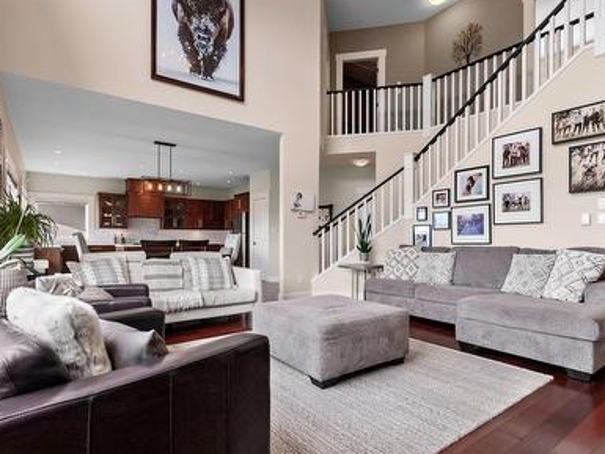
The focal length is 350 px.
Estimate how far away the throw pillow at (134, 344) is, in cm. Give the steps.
Edges: (105, 346), (167, 346)
Real size ≈ 19.3 cm
Apparent size = 167 - 105 = 62 px
Depth = focal length * real size / apparent size = 350 * 19.3 / 62 = 109.0 cm
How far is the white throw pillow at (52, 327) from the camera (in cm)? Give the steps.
Edges: (17, 287), (110, 370)
Real size ≈ 35.6 cm
Apparent size = sqrt((110 - 17)^2 + (370 - 287)^2) = 125 px
Depth = focal length * real size / apparent size = 350 * 35.6 / 125 = 99.7 cm
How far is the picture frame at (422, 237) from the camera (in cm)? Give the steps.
Edges: (422, 224), (422, 248)
Real size ≈ 33.4 cm
Apparent size = 248 - 224 = 24 px
Depth = focal length * real size / apparent size = 350 * 33.4 / 24 = 487.1 cm
